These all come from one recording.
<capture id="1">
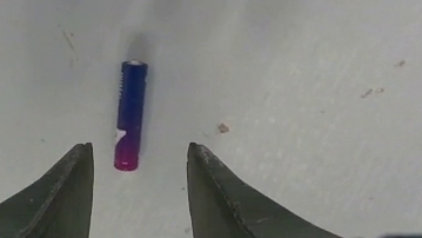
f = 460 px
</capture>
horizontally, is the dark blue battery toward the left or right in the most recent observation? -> Left
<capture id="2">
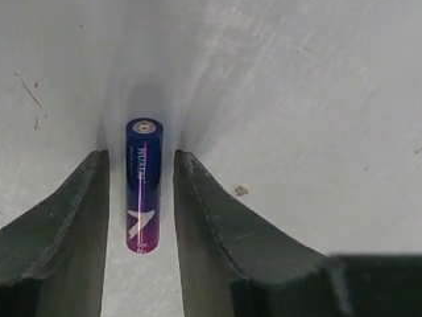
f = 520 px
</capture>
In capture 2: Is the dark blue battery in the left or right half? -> Left
